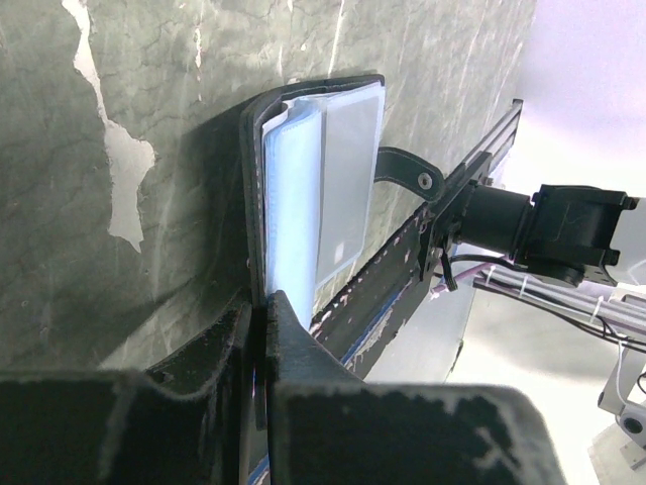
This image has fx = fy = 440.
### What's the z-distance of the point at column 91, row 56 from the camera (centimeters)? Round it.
10 cm

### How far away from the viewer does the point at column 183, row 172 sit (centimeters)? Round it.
14 cm

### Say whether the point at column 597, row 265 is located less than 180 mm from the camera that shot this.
no

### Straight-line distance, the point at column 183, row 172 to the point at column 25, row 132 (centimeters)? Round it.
5 cm

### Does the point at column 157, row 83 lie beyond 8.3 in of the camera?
no

